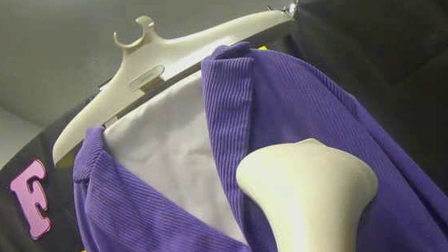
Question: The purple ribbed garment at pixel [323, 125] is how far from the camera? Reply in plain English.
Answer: From where the picture was taken, the purple ribbed garment at pixel [323, 125] is about 21.6 cm away.

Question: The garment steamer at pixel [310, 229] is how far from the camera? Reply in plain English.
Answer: From where the picture was taken, the garment steamer at pixel [310, 229] is about 10.6 cm away.

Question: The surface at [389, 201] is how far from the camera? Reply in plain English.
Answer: From where the picture was taken, the surface at [389, 201] is about 17.2 cm away.

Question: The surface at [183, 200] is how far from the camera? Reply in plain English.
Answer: From where the picture was taken, the surface at [183, 200] is about 23.8 cm away.

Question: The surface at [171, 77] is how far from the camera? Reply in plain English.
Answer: From where the picture was taken, the surface at [171, 77] is about 31.3 cm away.

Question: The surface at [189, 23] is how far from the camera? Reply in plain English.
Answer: From where the picture was taken, the surface at [189, 23] is about 251.2 cm away.

